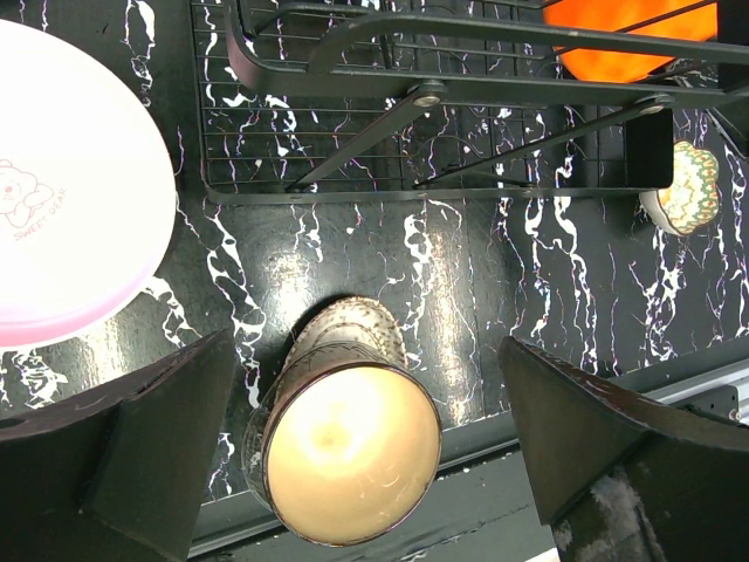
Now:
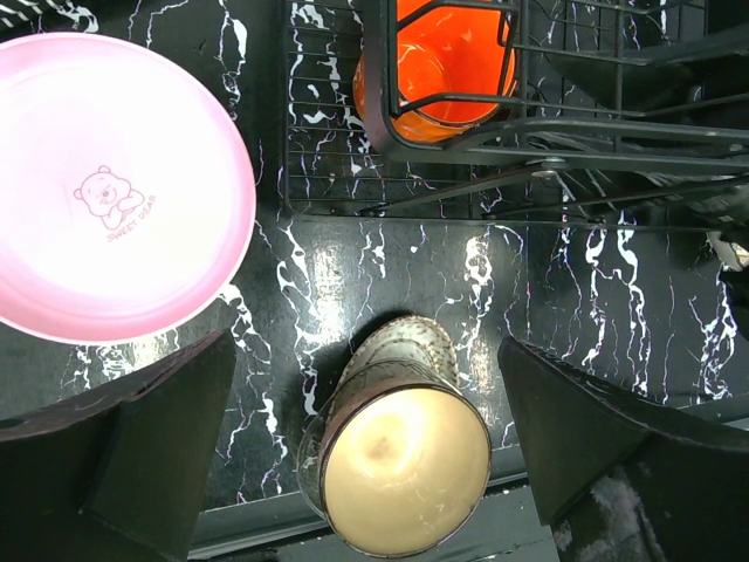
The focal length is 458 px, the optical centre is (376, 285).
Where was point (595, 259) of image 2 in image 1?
[534, 230]
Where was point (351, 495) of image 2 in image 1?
[300, 485]
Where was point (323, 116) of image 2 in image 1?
[244, 99]
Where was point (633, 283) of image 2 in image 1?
[574, 252]
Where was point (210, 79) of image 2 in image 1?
[117, 64]
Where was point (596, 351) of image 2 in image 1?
[544, 322]
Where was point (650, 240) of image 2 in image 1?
[586, 208]
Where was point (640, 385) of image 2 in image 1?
[590, 352]
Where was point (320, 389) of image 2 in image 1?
[263, 381]
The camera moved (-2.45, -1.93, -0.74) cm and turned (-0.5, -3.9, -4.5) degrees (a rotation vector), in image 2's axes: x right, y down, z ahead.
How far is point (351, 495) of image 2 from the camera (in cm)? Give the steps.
Match in image 1: (300, 485)
Lens distortion: small
Corrected for the turn = (300, 485) rotated by (0.5, 3.9, 4.5) degrees = (317, 473)
Parallax in x = 317 - 351 = -34 px
Pixels from centre = 317 - 376 = -59 px
Depth = (focal length * move right - pixels from centre * move ahead) / parallax = (458 * (-2.45) - (-59) * (-0.74)) / (-34) = (-1122.1 - 43.66) / (-34) = -1165.76 / (-34) = 34.3 cm
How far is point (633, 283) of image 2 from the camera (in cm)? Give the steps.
Match in image 1: (574, 252)
Lens distortion: small
Corrected for the turn = (574, 252) rotated by (0.5, 3.9, 4.5) degrees = (615, 264)
Parallax in y = 264 - 283 = -19 px
Pixels from centre = 264 - 285 = -21 px
Depth = (focal length * move down - pixels from centre * move ahead) / parallax = (458 * (-1.93) - (-21) * (-0.74)) / (-19) = (-883.94 - 15.54) / (-19) = -899.48 / (-19) = 47.3 cm
